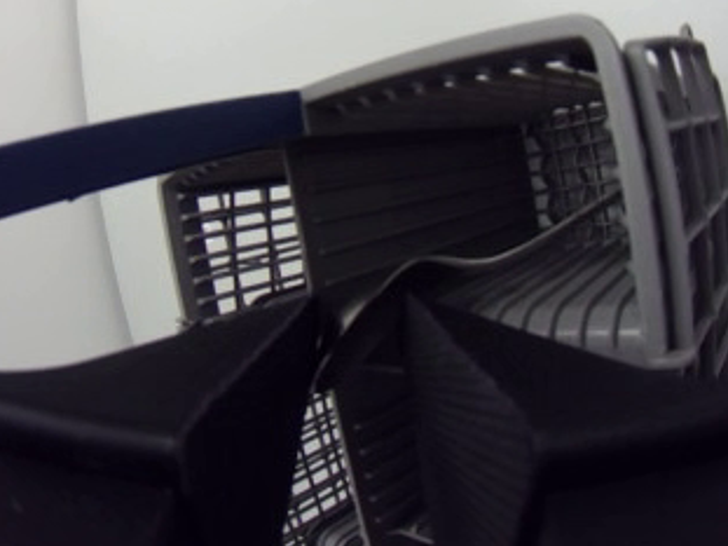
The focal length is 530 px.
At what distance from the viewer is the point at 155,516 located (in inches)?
1.61

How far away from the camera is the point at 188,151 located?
4.17 inches

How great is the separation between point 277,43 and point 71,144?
22.9cm

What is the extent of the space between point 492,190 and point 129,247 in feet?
1.509

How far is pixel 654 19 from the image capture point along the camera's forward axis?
148 mm

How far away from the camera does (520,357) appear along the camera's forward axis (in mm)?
68

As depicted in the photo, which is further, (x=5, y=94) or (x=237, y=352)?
(x=5, y=94)

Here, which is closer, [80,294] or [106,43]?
[106,43]

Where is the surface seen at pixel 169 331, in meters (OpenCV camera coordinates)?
(-0.190, 0.063, 0.498)

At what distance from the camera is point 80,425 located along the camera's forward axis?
0.042 metres

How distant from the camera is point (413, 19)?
21.9 cm

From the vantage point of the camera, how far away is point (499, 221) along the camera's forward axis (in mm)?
179

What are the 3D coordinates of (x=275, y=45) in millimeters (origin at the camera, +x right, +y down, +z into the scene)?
(-53, -133, 289)

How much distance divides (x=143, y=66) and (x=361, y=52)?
27.9 centimetres

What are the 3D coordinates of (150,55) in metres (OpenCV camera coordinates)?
(-0.190, -0.186, 0.411)

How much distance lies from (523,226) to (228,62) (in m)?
0.239

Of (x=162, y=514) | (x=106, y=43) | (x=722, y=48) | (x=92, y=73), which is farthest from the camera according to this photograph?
(x=92, y=73)

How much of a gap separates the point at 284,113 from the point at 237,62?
231 mm

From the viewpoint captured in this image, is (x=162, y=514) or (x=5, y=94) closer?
(x=162, y=514)

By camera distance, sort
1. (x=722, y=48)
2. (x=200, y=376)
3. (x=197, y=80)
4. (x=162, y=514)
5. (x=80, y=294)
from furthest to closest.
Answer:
(x=80, y=294) → (x=197, y=80) → (x=722, y=48) → (x=200, y=376) → (x=162, y=514)

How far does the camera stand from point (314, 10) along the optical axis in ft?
0.852

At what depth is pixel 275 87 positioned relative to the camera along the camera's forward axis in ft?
0.976

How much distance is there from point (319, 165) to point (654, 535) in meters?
0.114
